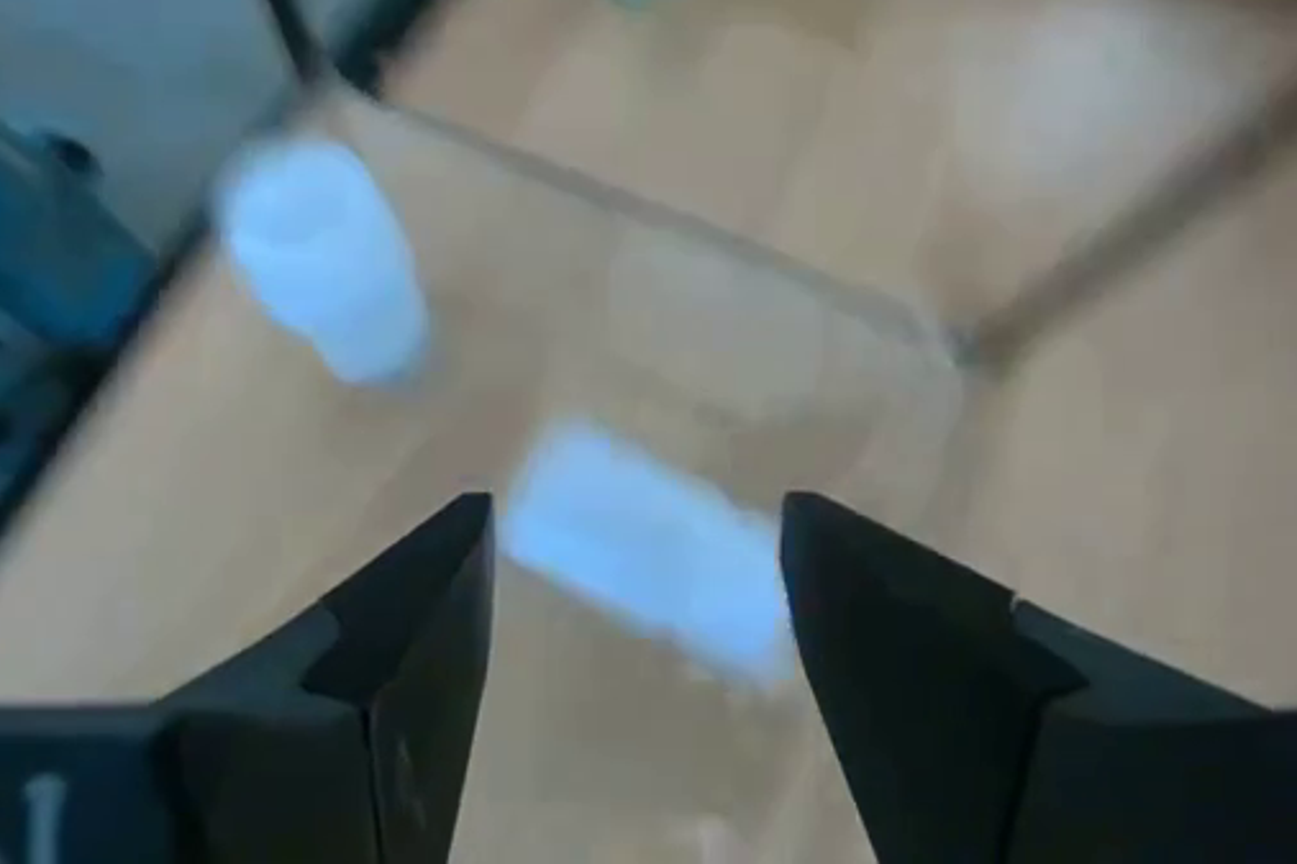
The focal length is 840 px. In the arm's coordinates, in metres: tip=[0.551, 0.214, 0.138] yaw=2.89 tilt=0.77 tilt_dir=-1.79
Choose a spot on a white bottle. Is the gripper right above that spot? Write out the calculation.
White bottle: at (308, 226)
Going straight down, the gripper lands at: (624, 640)
Error right in the image ≈ -0.061 m
Error up in the image ≈ 0.067 m
Image right, in the arm's axes = (cos(yaw), sin(yaw)) = (cos(2.89), sin(2.89)) = (-0.969, 0.249)
Image up, in the arm's axes = (-sin(yaw), cos(yaw)) = (-0.249, -0.969)
Move = error right × image right + error up × image up = -0.061 × (-0.969, 0.249) + 0.067 × (-0.249, -0.969) = (0.042, -0.080) m
Target = tip + move = (0.551, 0.214) + (0.042, -0.080) = (0.593, 0.134) m
Distance to move = √(0.042² + (-0.080)²) = 0.090 m
Lined up (within 0.02 m)? 0.090 ≥ 0.02, so no
